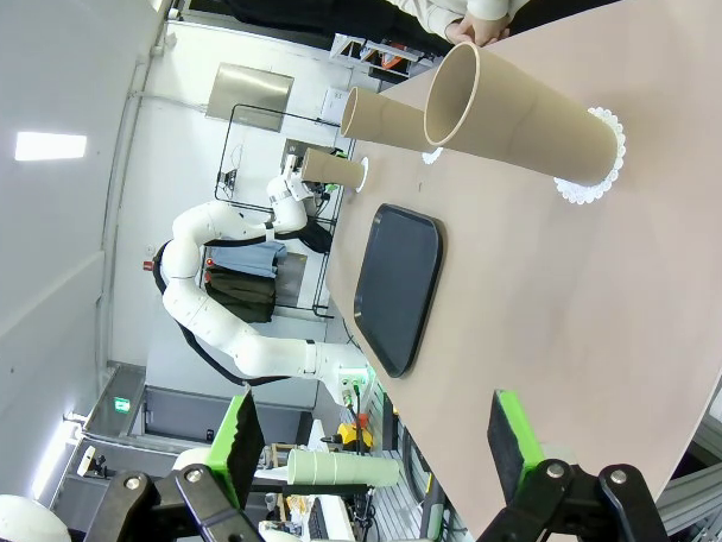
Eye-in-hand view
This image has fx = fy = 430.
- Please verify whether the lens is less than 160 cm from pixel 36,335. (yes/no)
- No.
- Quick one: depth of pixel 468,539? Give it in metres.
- 0.613 m.
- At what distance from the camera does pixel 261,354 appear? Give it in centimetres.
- 110.1 cm.
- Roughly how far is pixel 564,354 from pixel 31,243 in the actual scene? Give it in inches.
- 121.8 in.
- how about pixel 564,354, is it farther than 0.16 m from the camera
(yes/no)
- Yes.
